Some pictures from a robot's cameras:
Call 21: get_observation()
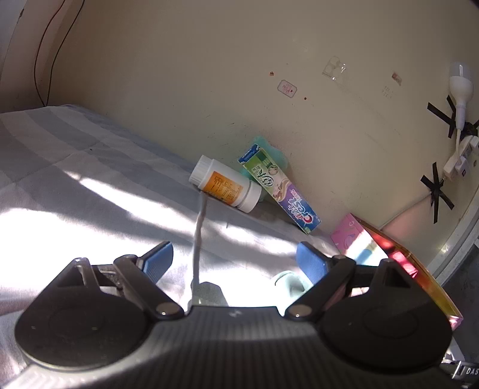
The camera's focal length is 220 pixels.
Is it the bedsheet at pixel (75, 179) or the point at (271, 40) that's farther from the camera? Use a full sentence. Comparing how far the bedsheet at pixel (75, 179) and the point at (271, 40) are from the camera, the farther is the point at (271, 40).
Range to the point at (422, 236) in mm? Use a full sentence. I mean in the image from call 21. The camera is separated from the point at (422, 236) by 489 mm.
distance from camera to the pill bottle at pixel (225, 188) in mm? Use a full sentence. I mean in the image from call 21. Along the camera's viewing axis, the pill bottle at pixel (225, 188) is 315 mm out.
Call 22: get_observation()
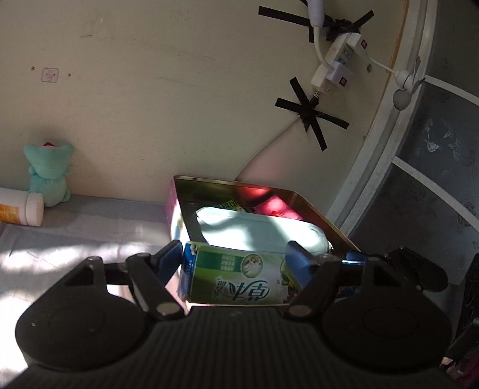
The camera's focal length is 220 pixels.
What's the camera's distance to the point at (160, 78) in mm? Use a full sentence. The point at (160, 78) lies at roughly 300 mm from the camera.
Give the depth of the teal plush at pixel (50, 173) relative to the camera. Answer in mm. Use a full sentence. The distance from the camera to the teal plush at pixel (50, 173) is 251 mm.
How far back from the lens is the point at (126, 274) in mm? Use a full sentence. The camera sees the point at (126, 274) at a depth of 83 mm.
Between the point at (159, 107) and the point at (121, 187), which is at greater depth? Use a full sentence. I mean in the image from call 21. Of the point at (159, 107) and the point at (121, 187), the camera is farther from the point at (159, 107).
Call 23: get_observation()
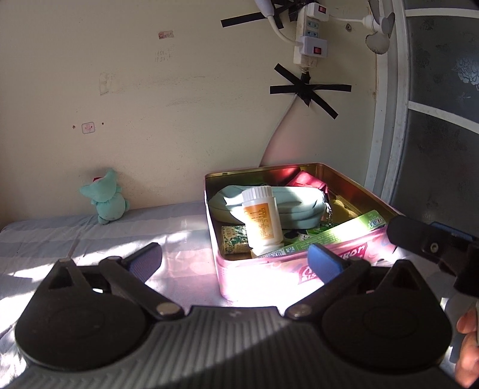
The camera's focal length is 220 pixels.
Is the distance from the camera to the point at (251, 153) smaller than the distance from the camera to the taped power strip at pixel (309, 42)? nope
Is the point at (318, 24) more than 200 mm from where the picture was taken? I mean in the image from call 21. yep
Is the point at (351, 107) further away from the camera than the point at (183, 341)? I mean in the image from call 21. yep
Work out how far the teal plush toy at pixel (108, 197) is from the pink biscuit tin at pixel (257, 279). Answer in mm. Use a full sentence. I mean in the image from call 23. The segment joining the teal plush toy at pixel (108, 197) and the pink biscuit tin at pixel (257, 279) has a length of 353 mm.
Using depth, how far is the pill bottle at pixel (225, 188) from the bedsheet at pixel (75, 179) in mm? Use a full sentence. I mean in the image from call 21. In the real scene, the pill bottle at pixel (225, 188) and the bedsheet at pixel (75, 179) are separated by 199 mm, point to point.
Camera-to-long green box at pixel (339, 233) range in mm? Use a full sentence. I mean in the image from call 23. The picture puts the long green box at pixel (339, 233) at a depth of 270 mm.
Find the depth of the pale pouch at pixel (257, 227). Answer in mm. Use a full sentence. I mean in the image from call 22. Looking through the camera, the pale pouch at pixel (257, 227) is about 350 mm away.
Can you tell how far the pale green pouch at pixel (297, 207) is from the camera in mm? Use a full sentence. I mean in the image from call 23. The camera sees the pale green pouch at pixel (297, 207) at a depth of 337 mm.
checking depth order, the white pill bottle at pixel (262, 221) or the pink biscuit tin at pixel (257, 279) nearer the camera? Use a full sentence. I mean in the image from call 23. For the white pill bottle at pixel (262, 221) versus the pink biscuit tin at pixel (257, 279), closer to the camera is the pink biscuit tin.
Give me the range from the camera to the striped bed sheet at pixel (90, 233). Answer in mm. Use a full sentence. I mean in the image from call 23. The distance between the camera and the striped bed sheet at pixel (90, 233) comes out to 400 mm.
